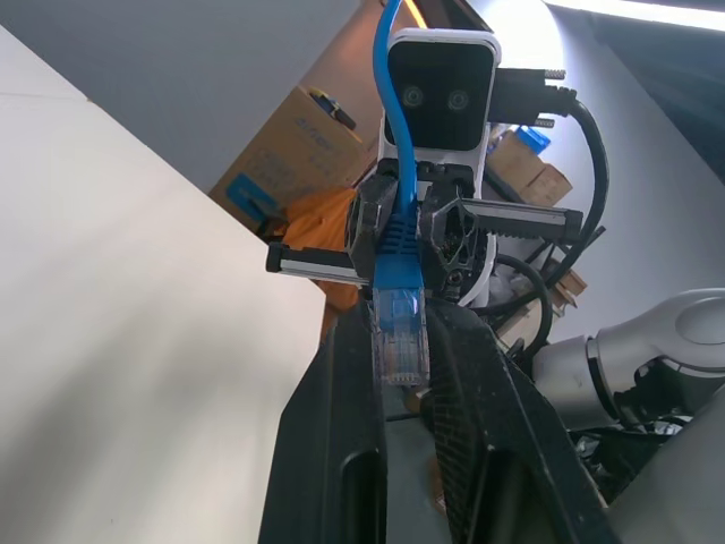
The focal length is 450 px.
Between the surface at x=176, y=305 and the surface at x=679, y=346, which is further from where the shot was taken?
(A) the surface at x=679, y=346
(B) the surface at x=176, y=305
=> B
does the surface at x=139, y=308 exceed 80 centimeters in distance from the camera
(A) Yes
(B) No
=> B
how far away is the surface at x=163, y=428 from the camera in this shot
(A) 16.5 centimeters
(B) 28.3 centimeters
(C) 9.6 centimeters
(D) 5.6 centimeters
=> B
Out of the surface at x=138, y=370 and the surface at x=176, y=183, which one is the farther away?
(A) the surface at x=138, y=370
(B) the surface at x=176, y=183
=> B
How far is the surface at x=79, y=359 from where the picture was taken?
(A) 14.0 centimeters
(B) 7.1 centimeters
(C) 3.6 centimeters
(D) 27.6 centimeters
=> D
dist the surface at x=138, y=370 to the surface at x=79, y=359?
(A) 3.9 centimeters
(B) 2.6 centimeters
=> A
